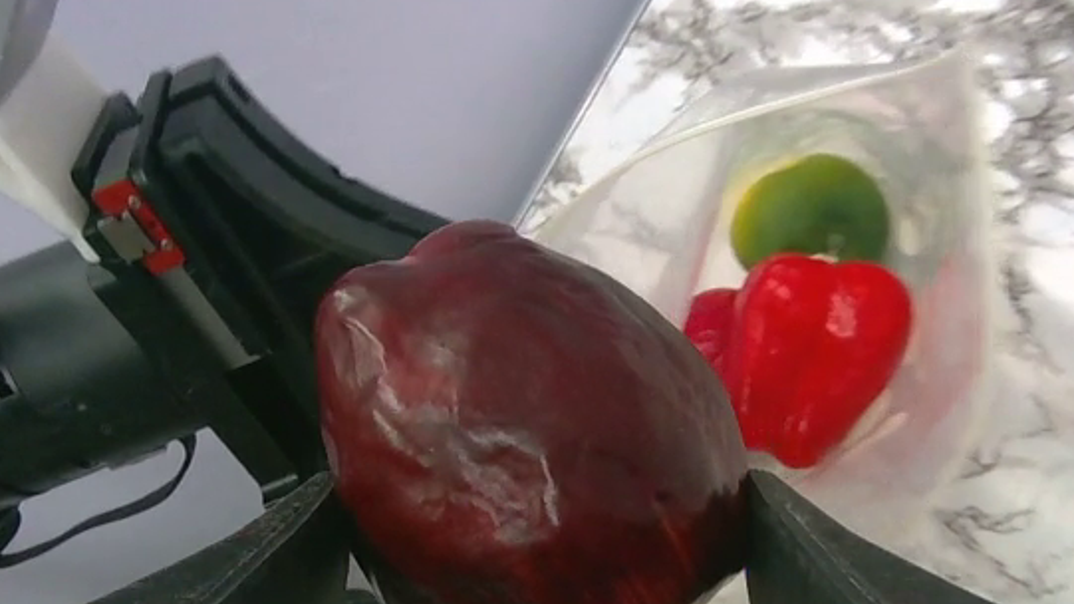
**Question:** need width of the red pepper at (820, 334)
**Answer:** 0.066 metres

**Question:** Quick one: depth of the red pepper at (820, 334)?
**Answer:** 0.307 metres

